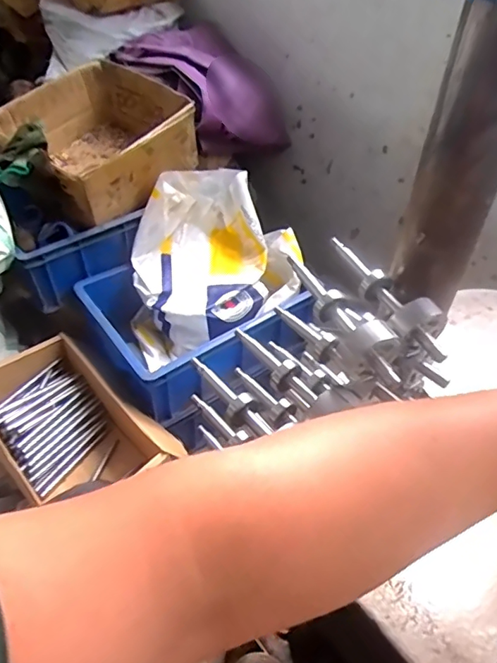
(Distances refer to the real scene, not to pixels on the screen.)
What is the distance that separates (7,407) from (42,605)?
821mm

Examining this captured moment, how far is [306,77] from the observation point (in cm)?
122.7

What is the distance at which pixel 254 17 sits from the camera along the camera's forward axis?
1.32 m

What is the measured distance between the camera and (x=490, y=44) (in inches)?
13.15

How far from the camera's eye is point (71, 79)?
1.01 meters

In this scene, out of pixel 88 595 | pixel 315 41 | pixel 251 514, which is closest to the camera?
pixel 88 595

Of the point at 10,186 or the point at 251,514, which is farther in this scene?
the point at 10,186

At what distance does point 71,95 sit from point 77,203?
10.49 inches

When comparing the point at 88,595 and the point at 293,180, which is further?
the point at 293,180

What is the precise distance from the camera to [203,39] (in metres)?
1.34

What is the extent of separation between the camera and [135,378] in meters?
0.88

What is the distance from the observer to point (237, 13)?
1.34m

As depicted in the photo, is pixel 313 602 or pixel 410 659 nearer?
pixel 313 602

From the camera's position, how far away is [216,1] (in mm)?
1349

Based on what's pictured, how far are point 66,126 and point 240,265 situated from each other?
0.48 meters

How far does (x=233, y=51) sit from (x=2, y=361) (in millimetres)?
1021

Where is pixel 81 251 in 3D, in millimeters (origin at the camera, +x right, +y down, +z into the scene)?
(-309, -148, 957)

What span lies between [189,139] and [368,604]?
0.85m

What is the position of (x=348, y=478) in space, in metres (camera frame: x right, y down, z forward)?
(0.047, 0.068, 0.248)

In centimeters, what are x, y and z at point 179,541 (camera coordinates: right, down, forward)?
(-2.9, 8.7, 22.1)

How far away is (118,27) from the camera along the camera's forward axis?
1245mm

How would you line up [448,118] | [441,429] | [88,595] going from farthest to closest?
[448,118] → [441,429] → [88,595]
